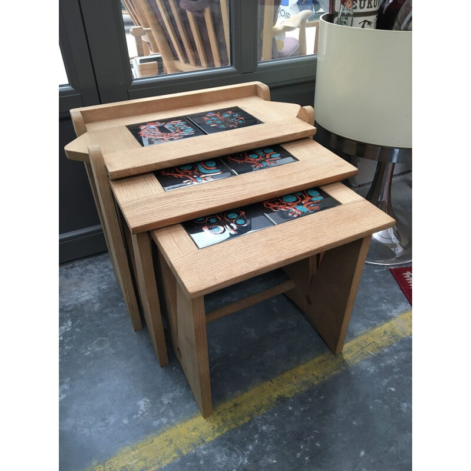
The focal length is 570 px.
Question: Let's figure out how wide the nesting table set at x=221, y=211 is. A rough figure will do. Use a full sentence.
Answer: The nesting table set at x=221, y=211 is roughly 0.6m across.

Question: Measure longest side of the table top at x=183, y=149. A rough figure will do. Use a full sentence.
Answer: In the real world, the longest dimension of the table top at x=183, y=149 is about 0.6m.

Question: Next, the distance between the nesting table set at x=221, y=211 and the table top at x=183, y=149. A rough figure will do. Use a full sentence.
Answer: A string stretched from the nesting table set at x=221, y=211 to the table top at x=183, y=149 would measure 0.2m.

